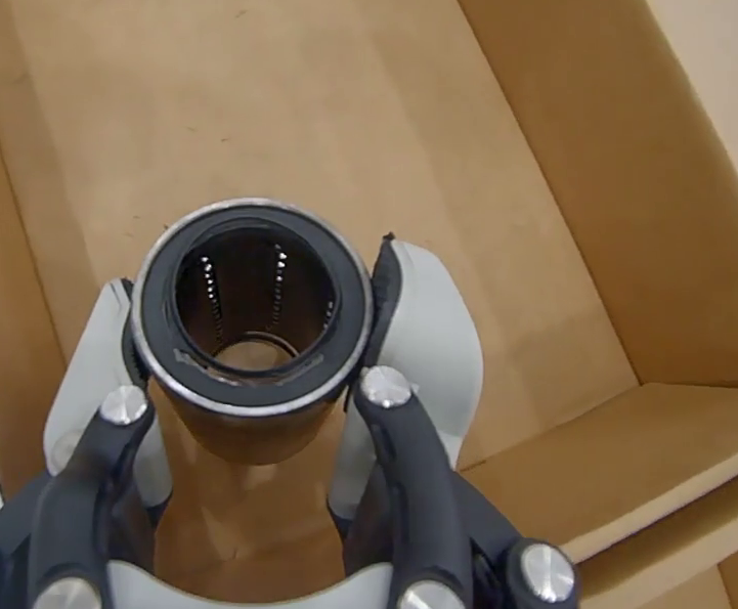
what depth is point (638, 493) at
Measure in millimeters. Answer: 135 mm
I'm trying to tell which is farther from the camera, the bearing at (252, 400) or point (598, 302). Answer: point (598, 302)
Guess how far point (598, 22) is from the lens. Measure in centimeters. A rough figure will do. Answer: 17 cm
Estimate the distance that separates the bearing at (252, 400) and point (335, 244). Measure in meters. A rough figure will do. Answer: 0.04 m
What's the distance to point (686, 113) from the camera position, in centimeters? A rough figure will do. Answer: 15 cm
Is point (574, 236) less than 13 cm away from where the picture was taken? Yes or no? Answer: no
